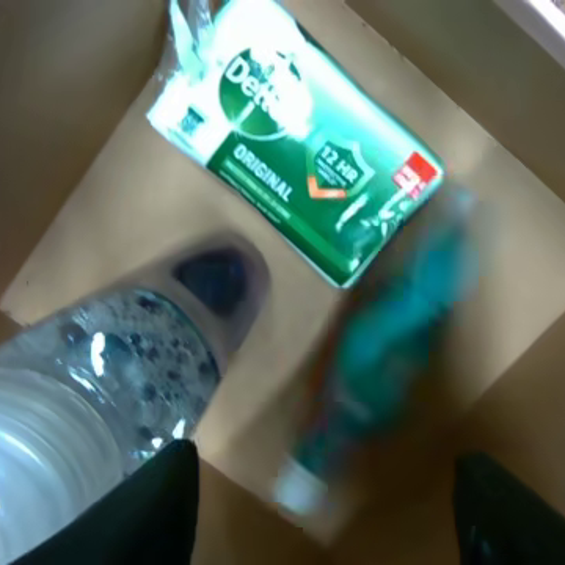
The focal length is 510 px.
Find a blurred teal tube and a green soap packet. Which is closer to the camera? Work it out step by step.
Blurred teal tube: at (393, 339), depth ≈ 21.1 cm
Green soap packet: at (289, 142), depth ≈ 16.3 cm
Depths: 16.3 < 21.1
Closer to the camera: green soap packet
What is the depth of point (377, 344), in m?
0.212
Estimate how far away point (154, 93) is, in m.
0.190
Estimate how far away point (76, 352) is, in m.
0.105
